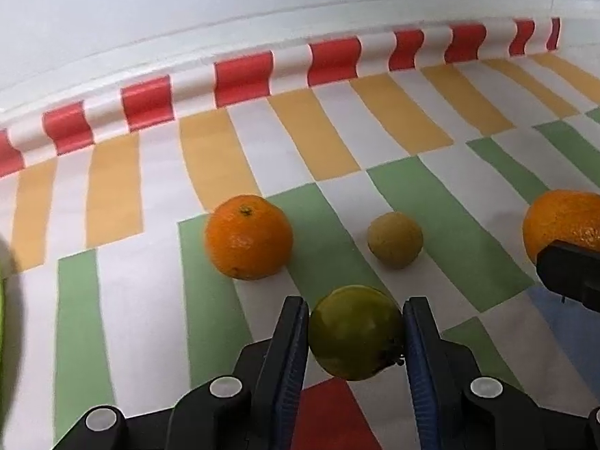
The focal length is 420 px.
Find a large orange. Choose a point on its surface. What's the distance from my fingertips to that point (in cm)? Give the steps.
Where the fingertips would meet: pixel (354, 311), depth: about 13.1 cm
Large orange: pixel (248, 232), depth: about 18.4 cm
Ahead = object depth - fingertip depth = 18.4 - 13.1 = 5.3 cm
Right of the fingertips: about -4.8 cm
Down from the fingertips: about -2.1 cm
Total distance = sqrt(ahead^2 + right^2 + down^2) = sqrt(5.3^2 + (-4.8)^2 + (-2.1)^2) = 7.5 cm
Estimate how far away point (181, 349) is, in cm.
17.0
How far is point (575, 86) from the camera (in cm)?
36.4
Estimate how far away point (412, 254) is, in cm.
20.3
